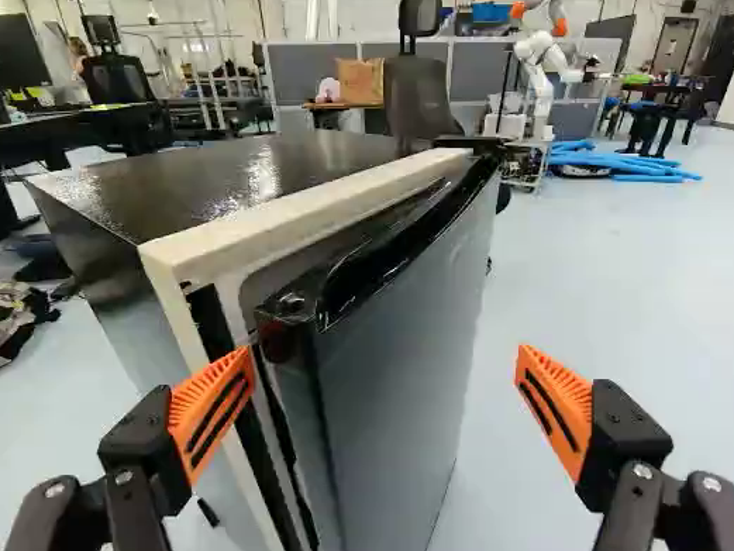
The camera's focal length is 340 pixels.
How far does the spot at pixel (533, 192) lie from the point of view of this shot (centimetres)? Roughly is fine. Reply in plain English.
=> It's 290 centimeters away.
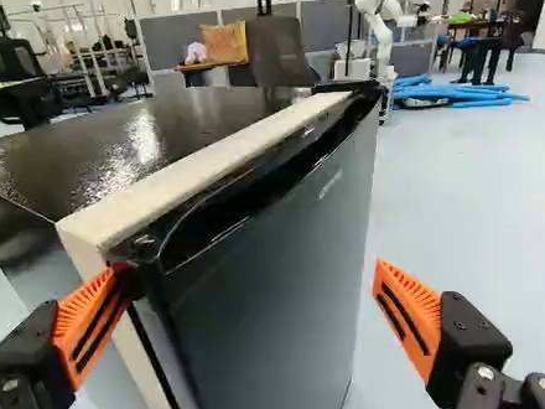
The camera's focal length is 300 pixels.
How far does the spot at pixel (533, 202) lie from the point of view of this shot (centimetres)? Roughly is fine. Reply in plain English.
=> It's 159 centimeters away.
